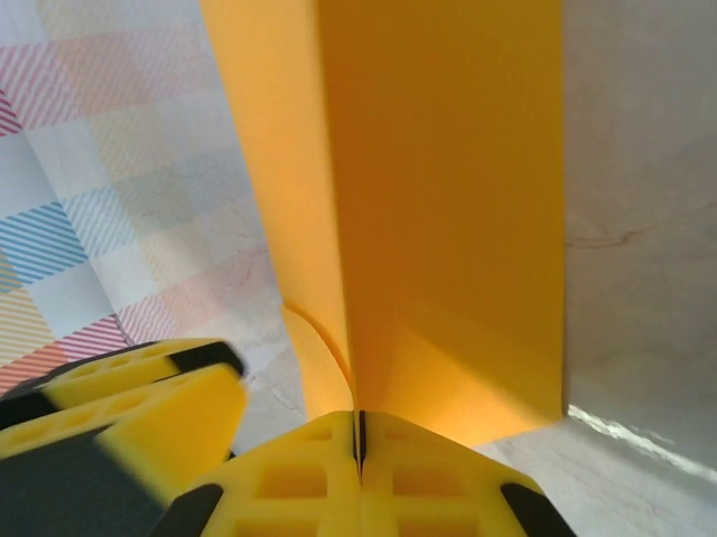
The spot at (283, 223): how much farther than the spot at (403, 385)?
35 mm
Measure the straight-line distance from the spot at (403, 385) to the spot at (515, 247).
39 mm
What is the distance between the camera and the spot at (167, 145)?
178 mm
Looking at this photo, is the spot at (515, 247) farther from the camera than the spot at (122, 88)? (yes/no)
no
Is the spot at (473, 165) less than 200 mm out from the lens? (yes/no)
yes
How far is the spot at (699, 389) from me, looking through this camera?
64 mm
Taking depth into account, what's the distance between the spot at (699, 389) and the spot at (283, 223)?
101 mm
